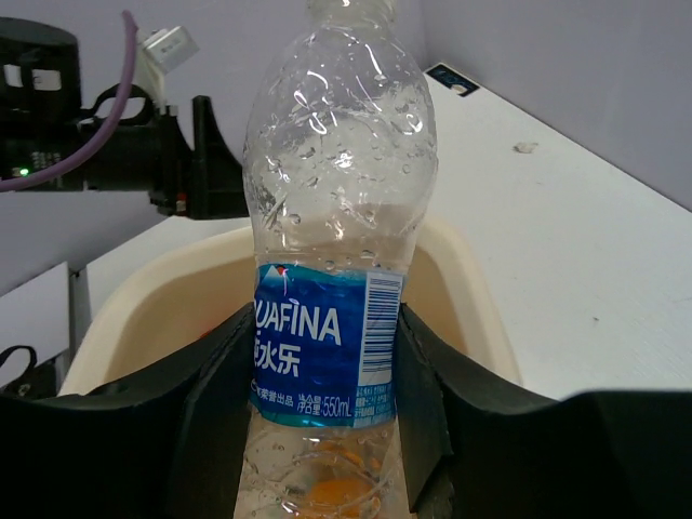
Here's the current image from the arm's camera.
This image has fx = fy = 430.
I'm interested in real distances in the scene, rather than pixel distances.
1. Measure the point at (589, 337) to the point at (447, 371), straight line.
391 mm.
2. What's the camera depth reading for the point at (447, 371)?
87 mm.
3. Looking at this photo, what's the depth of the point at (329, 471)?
121 mm.
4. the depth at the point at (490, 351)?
163 mm.
